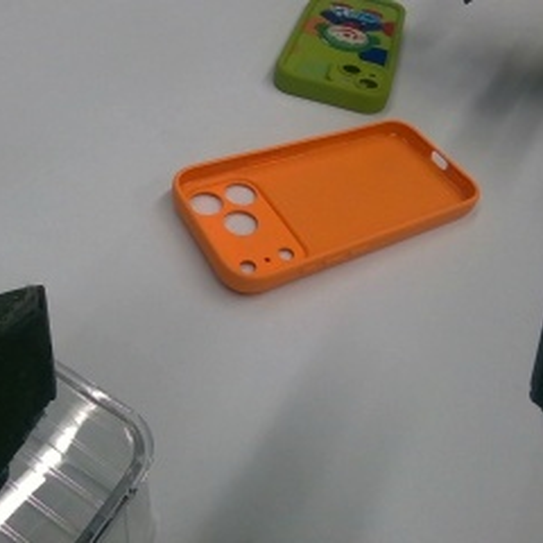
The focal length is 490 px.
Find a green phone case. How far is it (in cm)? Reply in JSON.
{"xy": [342, 46], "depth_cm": 34.0}
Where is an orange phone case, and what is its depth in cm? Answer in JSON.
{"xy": [324, 200], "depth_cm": 25.2}
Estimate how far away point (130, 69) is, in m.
0.313
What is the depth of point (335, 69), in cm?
31.8
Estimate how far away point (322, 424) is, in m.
0.178
